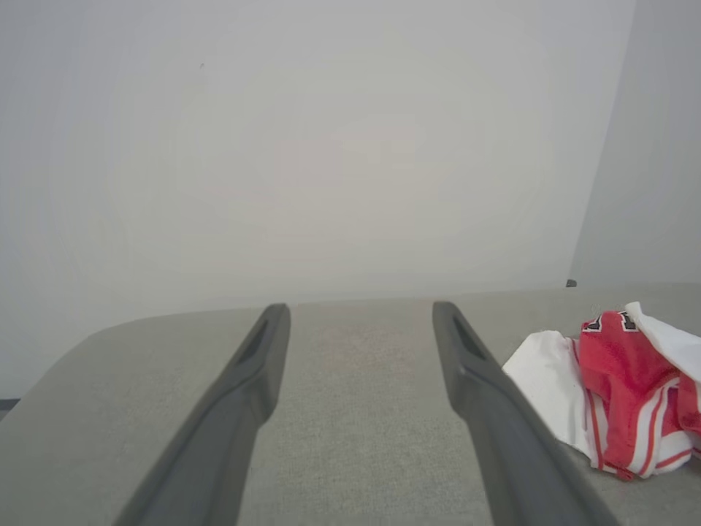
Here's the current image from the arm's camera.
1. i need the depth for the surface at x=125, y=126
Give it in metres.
0.608 metres
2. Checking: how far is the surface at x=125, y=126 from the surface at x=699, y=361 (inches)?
31.6 inches
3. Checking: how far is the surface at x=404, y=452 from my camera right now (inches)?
11.2 inches
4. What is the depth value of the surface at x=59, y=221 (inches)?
26.6 inches
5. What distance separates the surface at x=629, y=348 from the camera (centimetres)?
30.5 centimetres
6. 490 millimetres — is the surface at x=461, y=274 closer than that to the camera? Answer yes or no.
no
